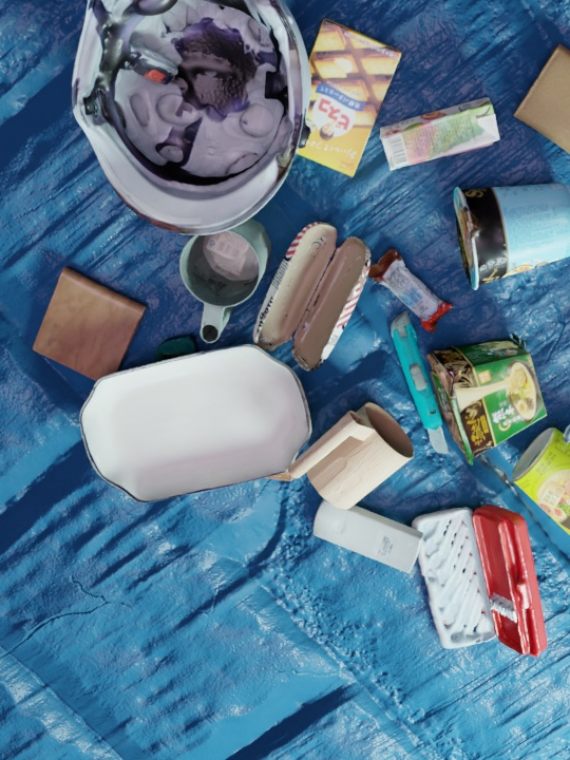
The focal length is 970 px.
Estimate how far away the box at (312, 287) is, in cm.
107.3
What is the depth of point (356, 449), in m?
1.077
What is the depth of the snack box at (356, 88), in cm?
102.3
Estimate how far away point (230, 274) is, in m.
1.009
